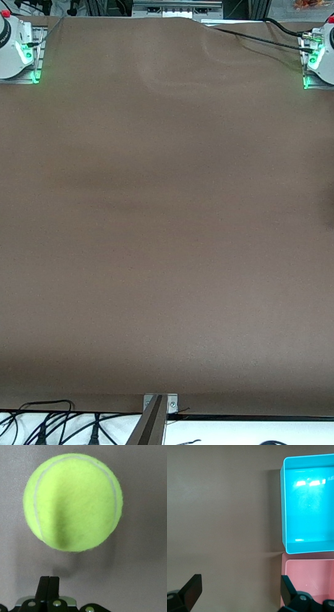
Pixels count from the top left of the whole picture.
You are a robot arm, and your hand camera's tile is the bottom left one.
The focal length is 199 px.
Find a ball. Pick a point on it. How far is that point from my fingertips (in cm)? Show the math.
Where the fingertips would meet: pixel (49, 587), depth ≈ 16.4 cm
Ball: pixel (72, 503), depth ≈ 10.6 cm
Forward = object depth - fingertip depth = 10.6 - 16.4 = -5.8 cm
Right of the fingertips ≈ 1.6 cm
Down from the fingertips ≈ -6.7 cm
Straight-line distance = √(forward² + right² + down²) = √((-5.8)² + 1.6² + (-6.7)²) = 9.0 cm
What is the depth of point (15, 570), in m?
0.16
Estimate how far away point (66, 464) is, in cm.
10.6
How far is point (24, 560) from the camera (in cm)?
16.1
